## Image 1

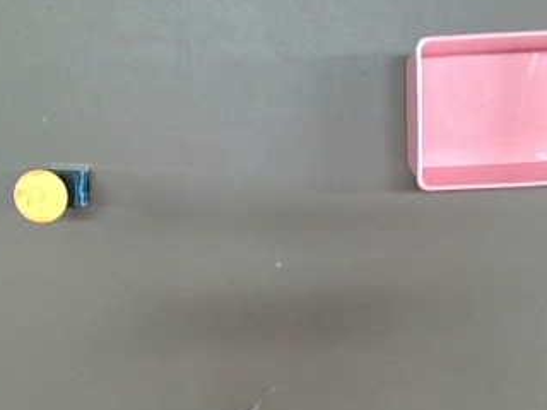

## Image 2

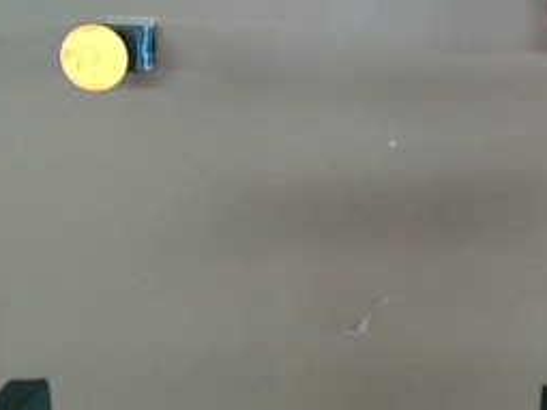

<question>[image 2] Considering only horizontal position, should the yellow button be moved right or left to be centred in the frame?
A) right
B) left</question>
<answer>A</answer>
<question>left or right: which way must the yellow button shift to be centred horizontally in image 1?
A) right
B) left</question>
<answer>A</answer>
